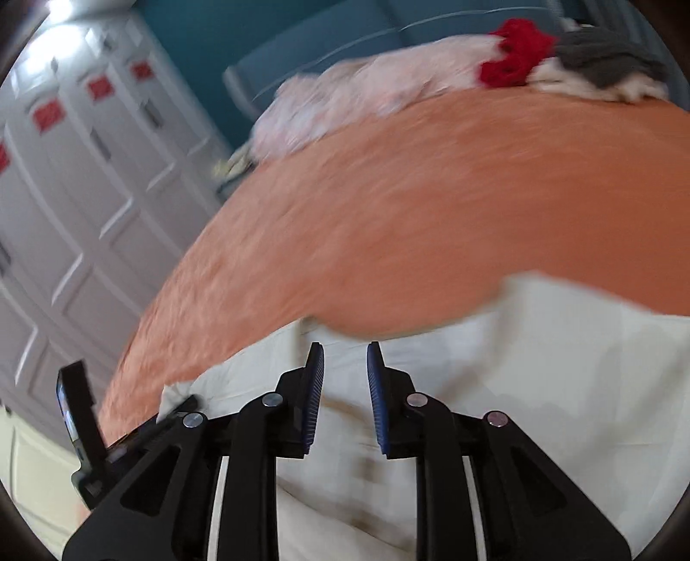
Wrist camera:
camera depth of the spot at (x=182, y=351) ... 33.9 centimeters
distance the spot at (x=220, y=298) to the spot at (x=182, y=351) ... 10.6 centimeters
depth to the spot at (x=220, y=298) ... 39.1 centimeters
